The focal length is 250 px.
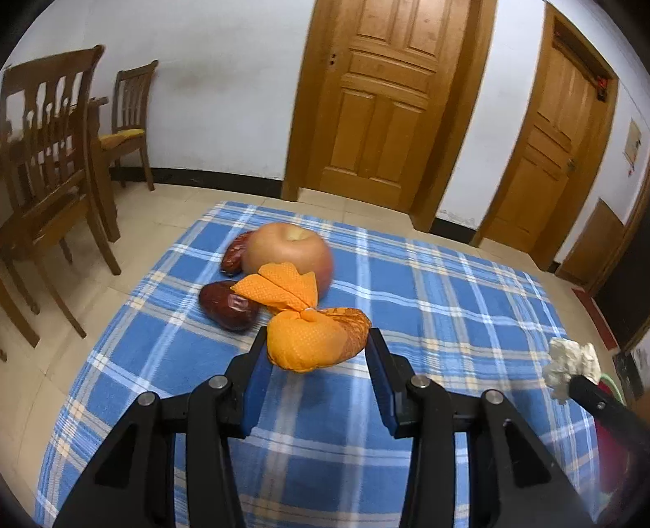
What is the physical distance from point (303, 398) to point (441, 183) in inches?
60.20

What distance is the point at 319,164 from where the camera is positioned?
1.616 m

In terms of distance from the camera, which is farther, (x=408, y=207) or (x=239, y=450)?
(x=408, y=207)

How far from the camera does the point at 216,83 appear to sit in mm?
1091

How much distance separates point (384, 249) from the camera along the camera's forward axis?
1.005 ft

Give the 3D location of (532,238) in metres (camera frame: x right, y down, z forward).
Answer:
(1.854, -0.241, 1.700)

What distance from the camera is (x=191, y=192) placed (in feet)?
4.844

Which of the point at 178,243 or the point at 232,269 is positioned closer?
the point at 232,269

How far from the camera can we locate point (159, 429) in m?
0.050

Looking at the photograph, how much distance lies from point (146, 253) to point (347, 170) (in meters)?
1.311

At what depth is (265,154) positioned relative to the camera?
4.505ft

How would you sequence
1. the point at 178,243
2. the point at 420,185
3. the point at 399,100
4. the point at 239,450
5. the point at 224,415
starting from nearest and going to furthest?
1. the point at 224,415
2. the point at 239,450
3. the point at 178,243
4. the point at 399,100
5. the point at 420,185

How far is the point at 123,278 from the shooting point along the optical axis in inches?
33.49

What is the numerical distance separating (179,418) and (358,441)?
0.121 metres

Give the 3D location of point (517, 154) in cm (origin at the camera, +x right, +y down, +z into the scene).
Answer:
(121.4, -70.2, 114.9)

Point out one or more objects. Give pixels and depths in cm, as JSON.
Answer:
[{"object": "apple", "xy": [285, 248], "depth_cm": 18.2}, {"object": "blue plaid tablecloth", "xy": [450, 301], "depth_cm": 25.3}, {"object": "orange peel", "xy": [314, 338], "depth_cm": 10.1}]

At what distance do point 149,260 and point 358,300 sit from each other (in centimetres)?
110.7

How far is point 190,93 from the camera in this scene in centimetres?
111.4
